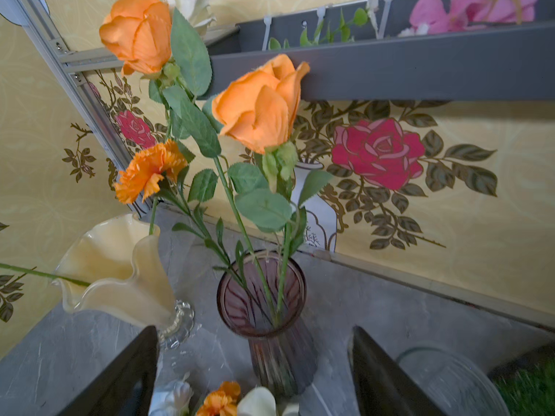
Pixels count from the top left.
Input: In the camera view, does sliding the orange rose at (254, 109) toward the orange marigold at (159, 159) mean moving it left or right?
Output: left
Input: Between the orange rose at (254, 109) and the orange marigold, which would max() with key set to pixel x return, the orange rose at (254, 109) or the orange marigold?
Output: the orange rose
